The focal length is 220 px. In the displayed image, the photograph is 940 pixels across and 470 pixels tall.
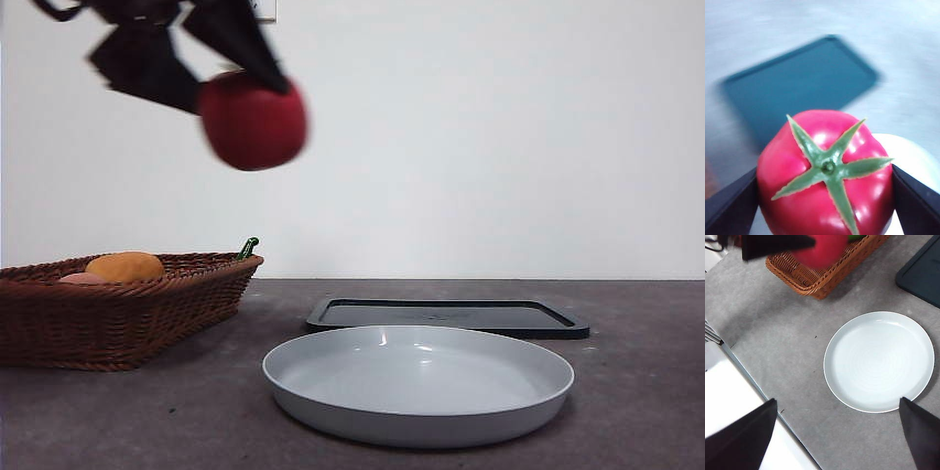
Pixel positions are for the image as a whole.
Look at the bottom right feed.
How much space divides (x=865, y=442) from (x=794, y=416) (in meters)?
0.14

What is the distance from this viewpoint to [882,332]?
39.9 centimetres

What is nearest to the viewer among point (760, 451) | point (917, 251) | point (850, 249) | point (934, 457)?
point (934, 457)

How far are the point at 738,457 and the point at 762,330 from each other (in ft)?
1.52

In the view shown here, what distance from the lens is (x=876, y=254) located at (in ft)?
1.61

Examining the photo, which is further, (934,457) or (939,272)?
(939,272)

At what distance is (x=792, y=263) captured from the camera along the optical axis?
552 mm

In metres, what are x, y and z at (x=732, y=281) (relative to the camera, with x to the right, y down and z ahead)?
(-0.259, -0.204, 0.659)

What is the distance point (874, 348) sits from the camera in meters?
0.39

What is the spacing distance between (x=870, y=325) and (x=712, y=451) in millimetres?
371

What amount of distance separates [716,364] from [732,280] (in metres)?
0.26

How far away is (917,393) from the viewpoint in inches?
12.78

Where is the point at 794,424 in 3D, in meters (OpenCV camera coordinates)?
(-0.050, 0.127, 0.395)

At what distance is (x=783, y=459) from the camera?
375 mm

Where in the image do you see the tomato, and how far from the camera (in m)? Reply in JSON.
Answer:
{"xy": [825, 250], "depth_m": 0.285}

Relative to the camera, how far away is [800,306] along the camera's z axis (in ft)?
1.68

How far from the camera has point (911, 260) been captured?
1.437 ft

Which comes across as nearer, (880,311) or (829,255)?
(829,255)

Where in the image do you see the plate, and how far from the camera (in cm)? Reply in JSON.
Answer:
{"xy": [879, 361], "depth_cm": 37.8}
